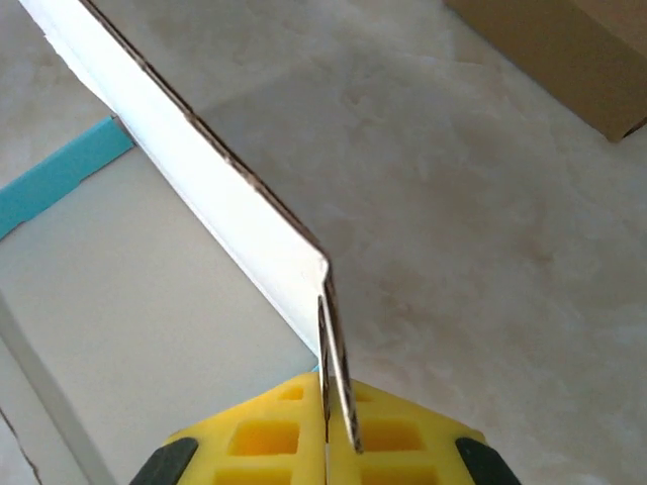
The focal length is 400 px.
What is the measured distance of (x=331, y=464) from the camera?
2.52 inches

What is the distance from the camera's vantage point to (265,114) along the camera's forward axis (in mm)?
265

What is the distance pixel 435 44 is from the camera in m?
0.270

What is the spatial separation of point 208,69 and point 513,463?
1.002ft

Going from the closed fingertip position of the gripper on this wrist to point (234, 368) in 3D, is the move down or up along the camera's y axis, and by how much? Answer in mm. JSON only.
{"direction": "down", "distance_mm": 33}

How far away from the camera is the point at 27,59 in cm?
29.2

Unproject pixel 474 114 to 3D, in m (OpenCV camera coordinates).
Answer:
(0.097, -0.085, 0.254)

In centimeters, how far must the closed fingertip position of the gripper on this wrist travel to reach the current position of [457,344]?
14.6

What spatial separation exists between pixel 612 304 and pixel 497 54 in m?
0.174

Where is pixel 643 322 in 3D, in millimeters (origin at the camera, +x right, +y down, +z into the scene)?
(174, 41, 214)

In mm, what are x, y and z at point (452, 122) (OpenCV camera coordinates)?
(82, -80, 254)

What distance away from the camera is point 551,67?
241 millimetres

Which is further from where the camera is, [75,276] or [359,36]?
[359,36]

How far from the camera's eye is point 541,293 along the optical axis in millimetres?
222

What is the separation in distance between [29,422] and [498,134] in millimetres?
326

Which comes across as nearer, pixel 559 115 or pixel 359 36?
pixel 559 115

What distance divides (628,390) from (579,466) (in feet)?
0.155

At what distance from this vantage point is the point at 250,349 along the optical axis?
0.739 ft

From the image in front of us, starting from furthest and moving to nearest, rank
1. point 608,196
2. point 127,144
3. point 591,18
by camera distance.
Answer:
point 127,144 > point 608,196 > point 591,18

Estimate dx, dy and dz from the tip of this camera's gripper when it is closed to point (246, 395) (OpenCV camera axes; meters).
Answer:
(-0.043, 0.047, 0.126)

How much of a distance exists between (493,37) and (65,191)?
300 millimetres

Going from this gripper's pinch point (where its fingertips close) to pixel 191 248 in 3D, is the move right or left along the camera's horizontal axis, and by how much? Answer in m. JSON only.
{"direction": "left", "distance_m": 0.082}

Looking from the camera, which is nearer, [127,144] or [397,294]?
[397,294]

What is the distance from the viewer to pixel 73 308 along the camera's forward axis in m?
0.239

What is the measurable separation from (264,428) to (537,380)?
0.627 feet

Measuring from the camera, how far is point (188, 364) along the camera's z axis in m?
0.225

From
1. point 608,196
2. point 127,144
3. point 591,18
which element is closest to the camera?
point 591,18
